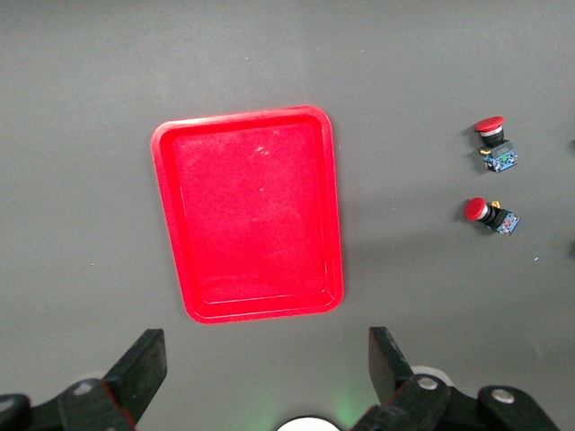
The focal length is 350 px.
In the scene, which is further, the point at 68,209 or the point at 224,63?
the point at 68,209

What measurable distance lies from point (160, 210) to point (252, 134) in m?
0.191

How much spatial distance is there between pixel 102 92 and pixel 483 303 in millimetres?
711

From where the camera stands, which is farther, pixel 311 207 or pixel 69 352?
pixel 69 352

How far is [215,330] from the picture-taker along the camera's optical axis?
61.5 cm

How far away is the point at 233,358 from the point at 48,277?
345 mm

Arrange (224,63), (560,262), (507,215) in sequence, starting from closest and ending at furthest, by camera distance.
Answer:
1. (224,63)
2. (507,215)
3. (560,262)

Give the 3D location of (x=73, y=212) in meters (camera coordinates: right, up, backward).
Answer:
(-0.349, 0.011, -0.556)

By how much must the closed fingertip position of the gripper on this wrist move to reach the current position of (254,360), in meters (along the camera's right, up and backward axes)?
(-0.055, -0.195, -0.468)

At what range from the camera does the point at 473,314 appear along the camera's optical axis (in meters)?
0.617

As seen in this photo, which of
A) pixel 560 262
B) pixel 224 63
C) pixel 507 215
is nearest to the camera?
pixel 224 63

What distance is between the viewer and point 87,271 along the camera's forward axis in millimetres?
583

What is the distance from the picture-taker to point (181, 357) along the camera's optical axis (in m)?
0.629

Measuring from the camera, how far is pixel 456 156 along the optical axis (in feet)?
1.780

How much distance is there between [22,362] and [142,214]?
1.221ft

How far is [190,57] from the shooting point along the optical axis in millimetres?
499

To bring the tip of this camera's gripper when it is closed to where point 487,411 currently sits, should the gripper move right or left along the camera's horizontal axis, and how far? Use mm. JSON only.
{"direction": "right", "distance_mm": 63}

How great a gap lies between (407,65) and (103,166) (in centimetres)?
48.4

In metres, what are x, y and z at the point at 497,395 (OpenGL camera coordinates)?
(0.058, -0.049, -0.096)

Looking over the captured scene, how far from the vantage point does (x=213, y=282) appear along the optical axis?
0.589 m

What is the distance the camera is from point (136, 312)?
0.604 meters

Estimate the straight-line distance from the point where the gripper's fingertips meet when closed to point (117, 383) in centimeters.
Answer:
6.9

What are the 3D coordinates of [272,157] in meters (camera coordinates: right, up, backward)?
(-0.027, 0.095, -0.536)

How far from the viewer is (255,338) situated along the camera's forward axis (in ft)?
2.035

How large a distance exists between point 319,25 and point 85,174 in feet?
1.371

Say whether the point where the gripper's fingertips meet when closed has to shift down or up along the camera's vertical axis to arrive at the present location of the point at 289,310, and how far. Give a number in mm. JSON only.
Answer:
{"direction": "down", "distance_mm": 90}
